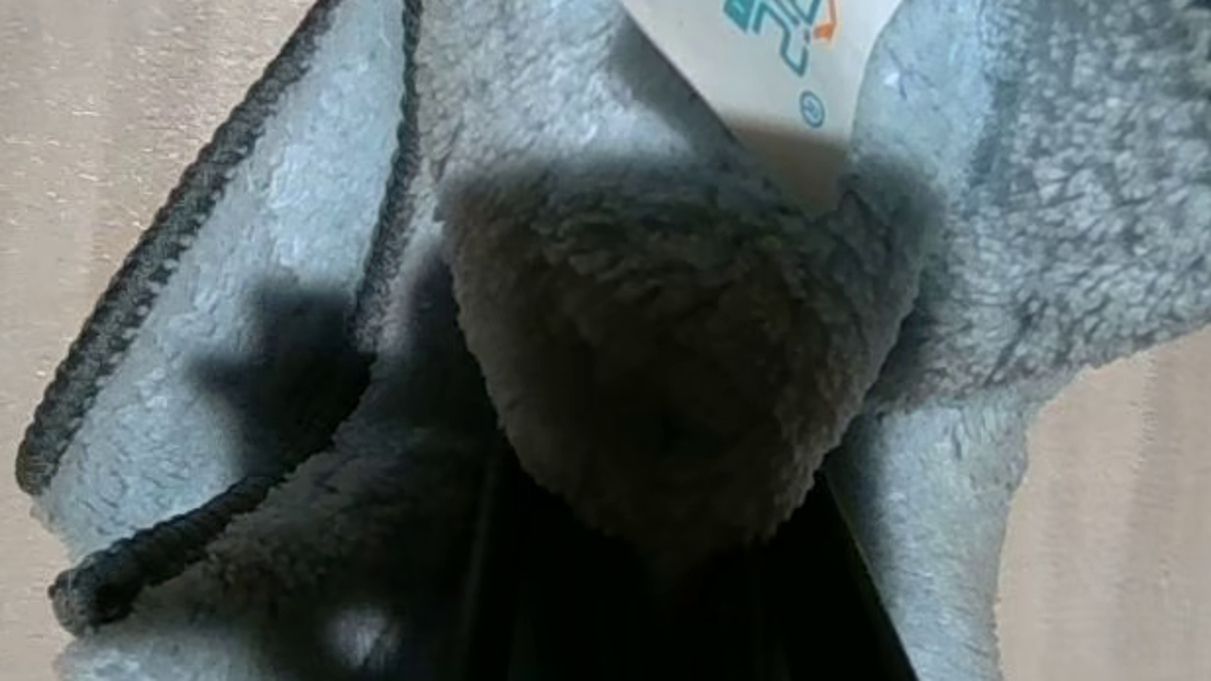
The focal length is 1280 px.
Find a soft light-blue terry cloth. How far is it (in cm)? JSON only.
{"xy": [1084, 187], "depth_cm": 11.2}
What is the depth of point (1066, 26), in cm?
11.1
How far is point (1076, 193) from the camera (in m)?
0.11
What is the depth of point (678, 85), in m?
0.10
